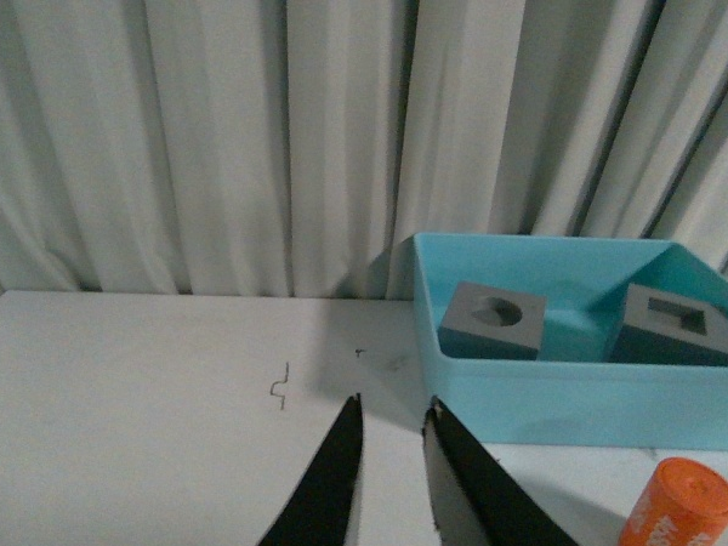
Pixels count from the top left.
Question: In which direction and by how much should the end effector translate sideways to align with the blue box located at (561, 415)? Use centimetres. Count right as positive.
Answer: 18

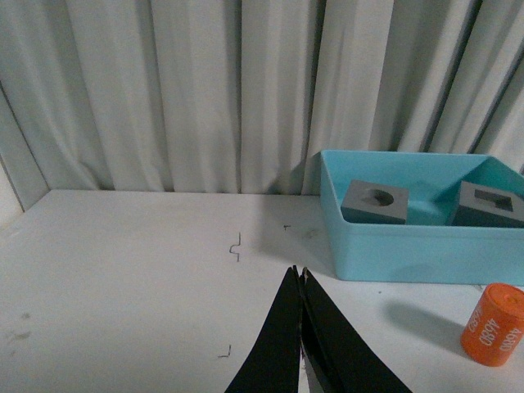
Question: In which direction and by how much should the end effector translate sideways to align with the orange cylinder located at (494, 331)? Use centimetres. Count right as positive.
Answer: 23

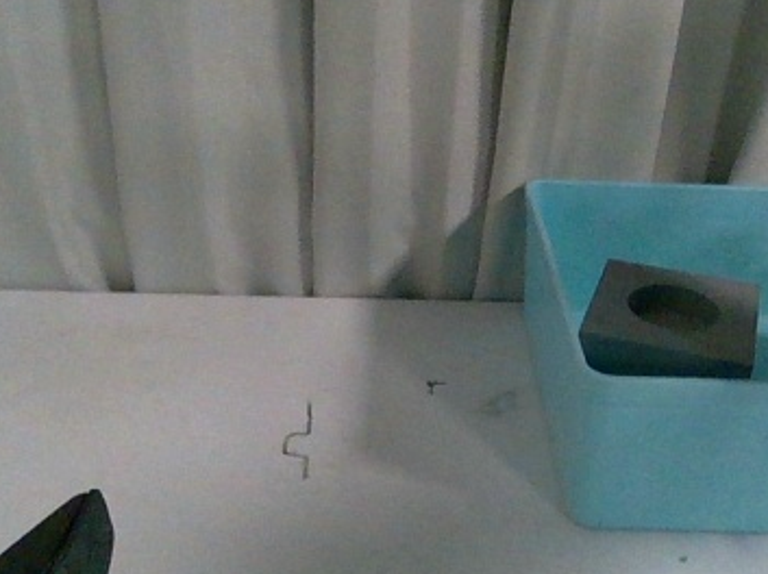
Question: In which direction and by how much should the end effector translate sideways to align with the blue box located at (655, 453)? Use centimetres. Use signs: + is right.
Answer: 13

